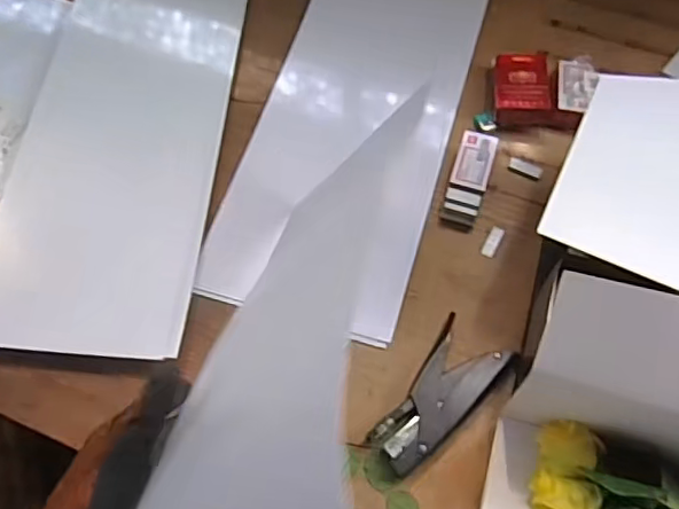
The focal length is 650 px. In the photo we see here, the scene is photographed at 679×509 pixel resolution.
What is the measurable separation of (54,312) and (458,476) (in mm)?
418

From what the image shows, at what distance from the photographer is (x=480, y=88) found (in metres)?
0.748

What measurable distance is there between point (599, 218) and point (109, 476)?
1.376 feet

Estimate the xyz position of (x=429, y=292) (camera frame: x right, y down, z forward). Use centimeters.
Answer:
(9.0, 3.8, 64.9)

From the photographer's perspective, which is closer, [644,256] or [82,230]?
[644,256]

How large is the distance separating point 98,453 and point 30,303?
0.292 meters

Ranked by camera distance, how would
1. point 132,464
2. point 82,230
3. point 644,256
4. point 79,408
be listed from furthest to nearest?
1. point 82,230
2. point 79,408
3. point 644,256
4. point 132,464

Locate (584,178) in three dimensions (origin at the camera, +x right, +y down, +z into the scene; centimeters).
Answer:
(20.8, -6.5, 55.4)

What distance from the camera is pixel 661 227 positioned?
540 mm

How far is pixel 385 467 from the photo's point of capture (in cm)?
57.5

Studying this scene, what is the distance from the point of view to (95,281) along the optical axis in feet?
2.206

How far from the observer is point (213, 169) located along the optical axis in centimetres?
70.0

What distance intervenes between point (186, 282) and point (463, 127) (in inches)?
13.50

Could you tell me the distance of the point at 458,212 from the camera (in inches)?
26.80

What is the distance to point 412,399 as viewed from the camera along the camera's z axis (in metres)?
0.579

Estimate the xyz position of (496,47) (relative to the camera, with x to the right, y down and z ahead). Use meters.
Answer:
(0.186, -0.246, 0.776)

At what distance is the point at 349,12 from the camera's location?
80.6cm

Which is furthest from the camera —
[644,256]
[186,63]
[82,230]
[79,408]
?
[186,63]

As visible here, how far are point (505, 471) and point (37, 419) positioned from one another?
0.429 m

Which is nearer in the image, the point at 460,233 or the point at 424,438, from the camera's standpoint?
the point at 424,438

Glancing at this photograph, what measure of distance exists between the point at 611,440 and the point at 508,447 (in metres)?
0.086

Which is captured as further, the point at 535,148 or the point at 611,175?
the point at 535,148

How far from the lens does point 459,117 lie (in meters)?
0.730
